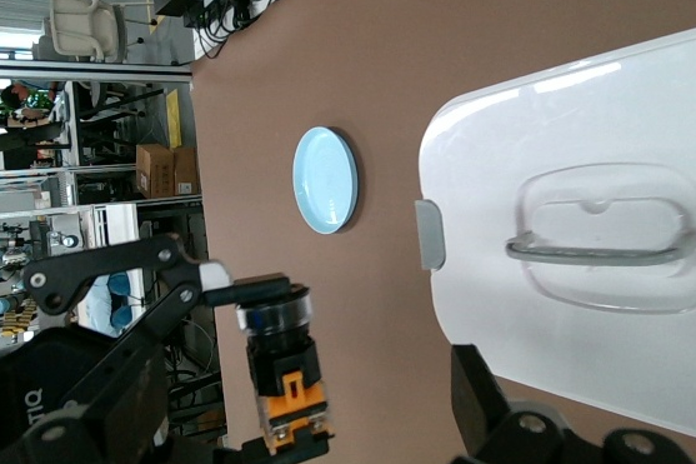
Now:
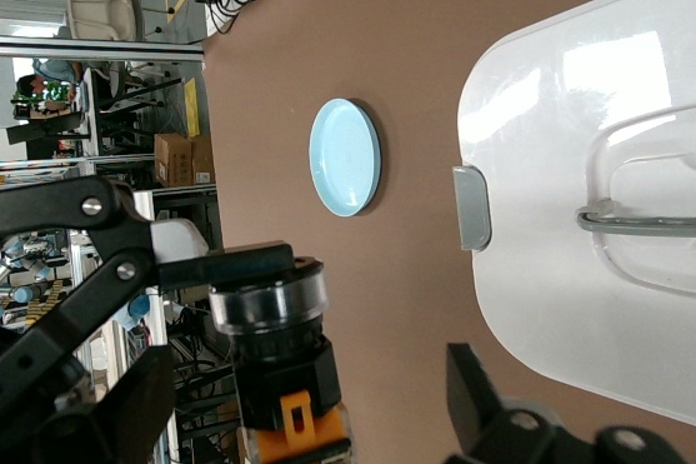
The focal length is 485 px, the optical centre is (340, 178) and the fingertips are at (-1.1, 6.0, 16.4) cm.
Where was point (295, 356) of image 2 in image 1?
[291, 349]
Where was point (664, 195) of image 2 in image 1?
[567, 230]
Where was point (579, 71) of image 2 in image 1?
[510, 131]
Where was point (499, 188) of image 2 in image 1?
[451, 219]
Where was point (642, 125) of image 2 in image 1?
[554, 176]
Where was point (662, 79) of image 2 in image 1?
[568, 143]
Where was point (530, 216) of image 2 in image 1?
[474, 244]
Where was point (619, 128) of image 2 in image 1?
[538, 177]
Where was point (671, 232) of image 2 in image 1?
[572, 261]
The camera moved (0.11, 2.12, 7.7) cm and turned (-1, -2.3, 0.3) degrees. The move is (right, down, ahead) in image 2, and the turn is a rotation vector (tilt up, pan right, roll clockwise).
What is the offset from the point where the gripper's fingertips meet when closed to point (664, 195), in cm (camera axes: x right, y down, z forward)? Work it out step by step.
Match in image 1: (567, 230)
Lens distortion: small
With the camera's turn undone = (567, 230) rotated by (1, 2.3, -0.3) degrees = (591, 221)
Parallax in x = 591 - 664 = -73 px
Pixels from centre = 591 - 340 = 251 px
Depth = (focal length * move right - pixels from centre * move ahead) / parallax = (485 * 0.11 - 251 * 7.7) / (-73) = (53.35 - 1932.7) / (-73) = -1879.35 / (-73) = 25.7 cm
Right of the camera ≈ 17.3 cm
Down from the camera ≈ 0.9 cm
From the fingertips = (right, down, depth) - fingertips = (17.3, 0.9, 25.7) - (-1.1, 6.0, 16.4) = (18.4, -5.1, 9.3) cm
Between the fingers? no
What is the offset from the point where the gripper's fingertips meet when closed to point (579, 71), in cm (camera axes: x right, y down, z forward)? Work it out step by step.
Match in image 1: (510, 131)
Lens distortion: small
With the camera's turn undone = (510, 131) rotated by (1, 2.3, -0.3) degrees = (532, 121)
Parallax in y = 121 - 71 = 50 px
Pixels from centre = 121 - 178 = -57 px
Depth = (focal length * move down - pixels from centre * move ahead) / parallax = (485 * 2.12 - (-57) * 7.7) / 50 = (1028.2 - (-438.9)) / 50 = 1467.1 / 50 = 29.3 cm
Right of the camera = (x - centre x) * depth / focal length = (579 - 340) * 29.3 / 485 = 14.4 cm
Down from the camera = (y - centre y) * depth / focal length = (71 - 178) * 29.3 / 485 = -6.5 cm
From the fingertips = (right, down, depth) - fingertips = (14.4, -6.5, 29.3) - (-1.1, 6.0, 16.4) = (15.5, -12.5, 12.9) cm
Between the fingers? no
